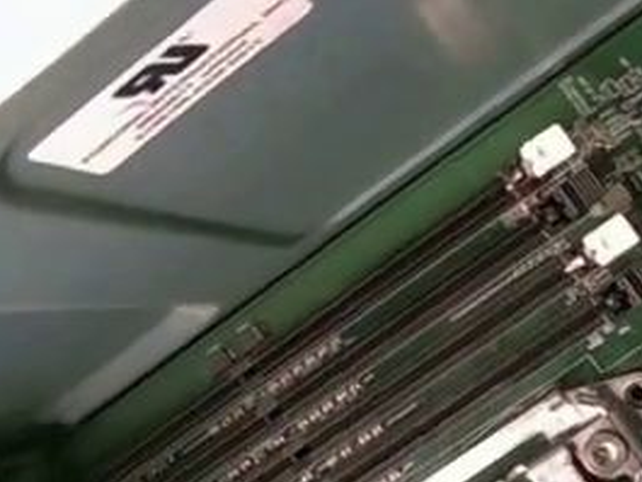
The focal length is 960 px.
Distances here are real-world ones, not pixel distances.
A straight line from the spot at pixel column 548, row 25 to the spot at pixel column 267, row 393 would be 0.095 m long.
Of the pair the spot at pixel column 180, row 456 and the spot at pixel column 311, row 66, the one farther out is the spot at pixel column 180, row 456.
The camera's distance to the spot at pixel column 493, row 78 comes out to 0.179 m.
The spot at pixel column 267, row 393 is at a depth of 0.206 m.
